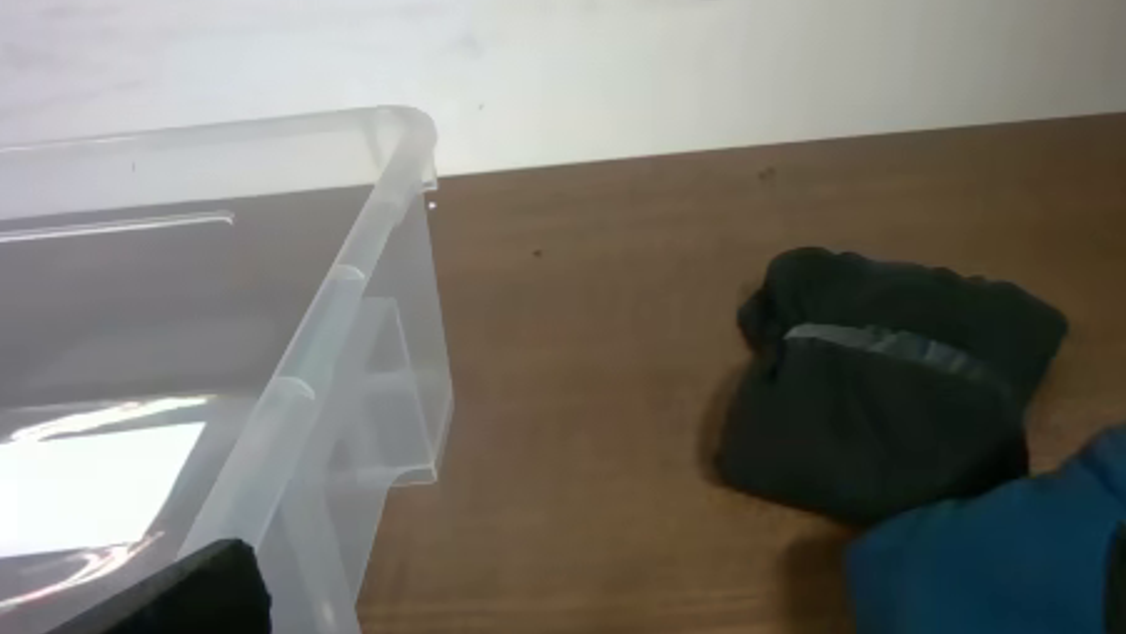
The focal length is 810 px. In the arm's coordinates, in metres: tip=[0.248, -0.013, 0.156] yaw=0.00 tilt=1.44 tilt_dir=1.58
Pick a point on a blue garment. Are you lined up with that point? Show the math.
Blue garment: at (1057, 587)
Going straight down, the gripper lands: below the picture
Gap right in the picture ≈ 0.099 m
Gap up in the picture ≈ 0.075 m
Picture right, in the arm's axes = (cos(yaw), sin(yaw)) = (cos(0.00), sin(0.00)) = (1.000, 0.000)
Picture up, in the arm's axes = (-sin(yaw), cos(yaw)) = (0.000, 1.000)
Move = gap right × picture right + gap up × picture up = 0.099 × (1.000, 0.000) + 0.075 × (0.000, 1.000) = (0.099, 0.075) m
Goal = tip + move = (0.248, -0.013) + (0.099, 0.075) = (0.347, 0.062) m
Distance to move = √(0.099² + 0.075²) = 0.124 m
Lined up (within 0.02 m)? 0.124 ≥ 0.02, so no
